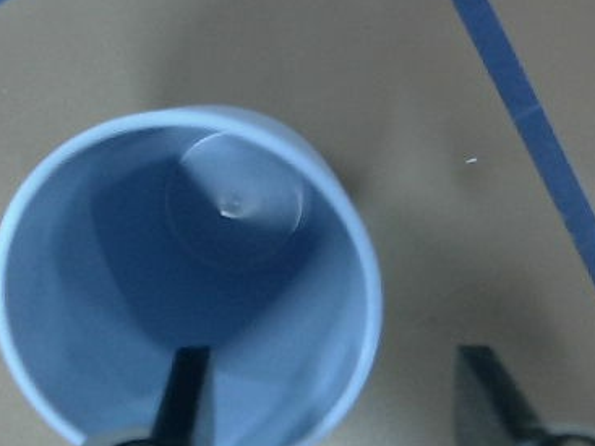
* **the cup seen at (174, 227) observed depth:** 24.0 centimeters
* **jaw alignment to the cup seen at (174, 227):** left 4.8 centimeters and up 1.3 centimeters
